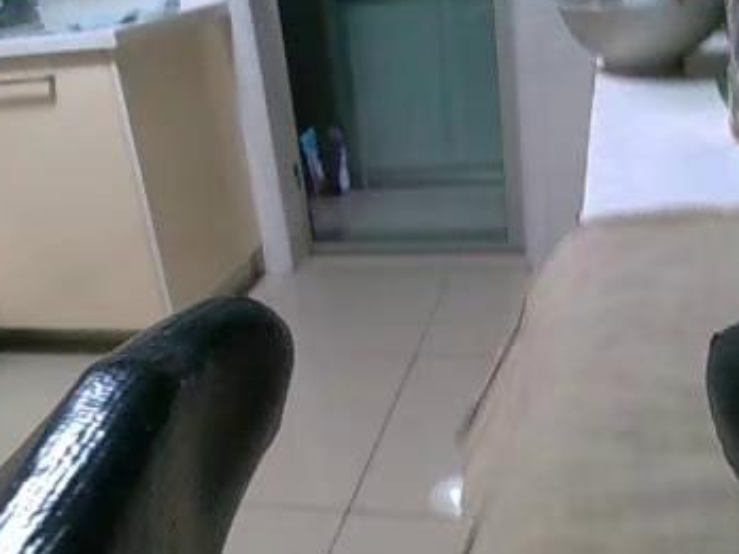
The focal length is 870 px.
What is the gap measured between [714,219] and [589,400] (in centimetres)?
17.4

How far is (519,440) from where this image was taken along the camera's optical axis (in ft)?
0.90

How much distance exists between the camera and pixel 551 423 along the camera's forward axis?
0.27 metres

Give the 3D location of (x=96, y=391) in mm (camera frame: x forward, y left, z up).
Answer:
(74, 23, -10)

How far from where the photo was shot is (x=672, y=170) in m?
0.48

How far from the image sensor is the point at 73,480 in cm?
6.5

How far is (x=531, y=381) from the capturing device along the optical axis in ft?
1.00

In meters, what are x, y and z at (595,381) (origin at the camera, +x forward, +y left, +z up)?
(0.280, -0.074, -0.034)

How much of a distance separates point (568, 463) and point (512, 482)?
0.067 ft

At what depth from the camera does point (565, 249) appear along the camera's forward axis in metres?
0.40

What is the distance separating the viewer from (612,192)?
45.8 centimetres

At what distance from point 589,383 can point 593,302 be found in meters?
0.07

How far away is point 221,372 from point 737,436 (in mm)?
58

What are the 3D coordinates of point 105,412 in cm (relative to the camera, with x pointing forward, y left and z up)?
(7.1, 2.1, -1.1)

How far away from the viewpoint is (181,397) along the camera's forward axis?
7.6 centimetres

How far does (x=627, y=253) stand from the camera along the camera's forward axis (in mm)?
376
